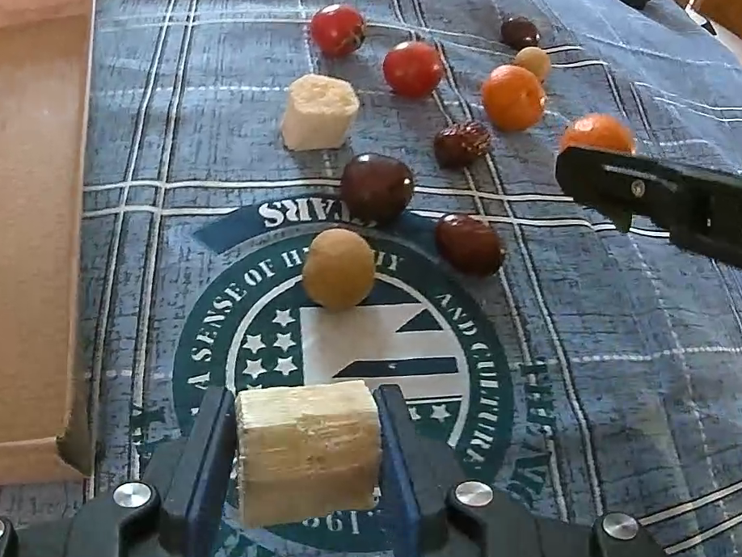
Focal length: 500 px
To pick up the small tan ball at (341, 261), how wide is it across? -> 25 mm
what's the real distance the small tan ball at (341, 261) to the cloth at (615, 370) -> 124 mm
